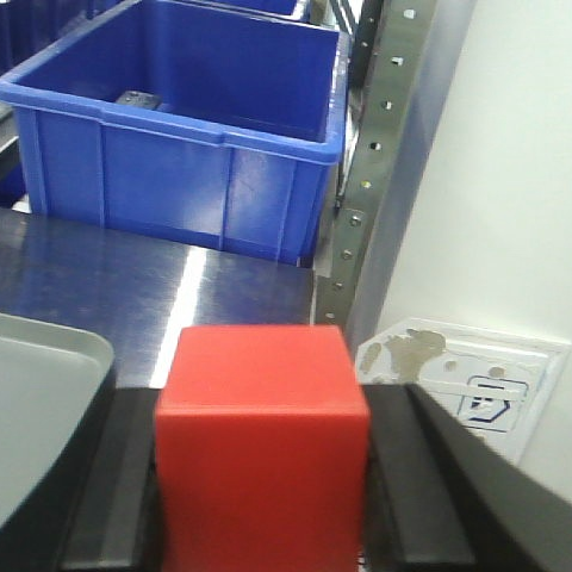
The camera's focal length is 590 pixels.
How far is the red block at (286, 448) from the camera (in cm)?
9.0
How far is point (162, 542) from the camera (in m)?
0.092
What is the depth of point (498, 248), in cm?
82.0
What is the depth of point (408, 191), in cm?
82.9
